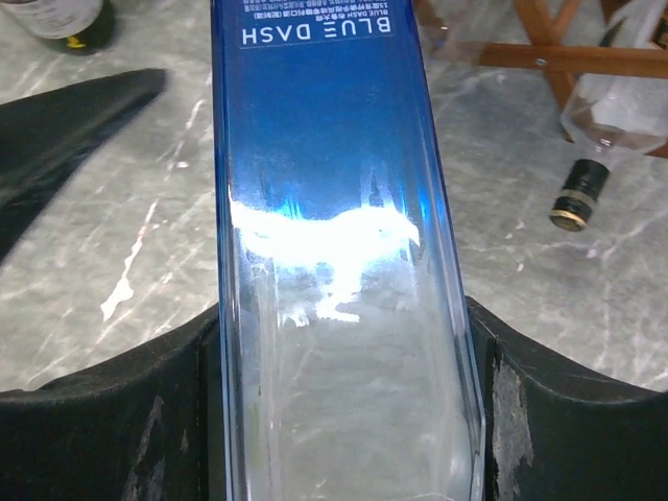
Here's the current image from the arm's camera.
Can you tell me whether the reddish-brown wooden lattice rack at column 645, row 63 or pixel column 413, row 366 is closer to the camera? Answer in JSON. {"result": "pixel column 413, row 366"}
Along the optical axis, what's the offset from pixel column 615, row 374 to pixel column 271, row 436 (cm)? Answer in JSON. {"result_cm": -31.4}
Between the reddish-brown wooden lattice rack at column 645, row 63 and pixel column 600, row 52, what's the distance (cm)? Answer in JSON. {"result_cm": 3.2}
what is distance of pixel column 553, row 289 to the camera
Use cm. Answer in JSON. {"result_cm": 41.9}
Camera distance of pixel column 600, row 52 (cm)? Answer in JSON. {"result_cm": 31.5}
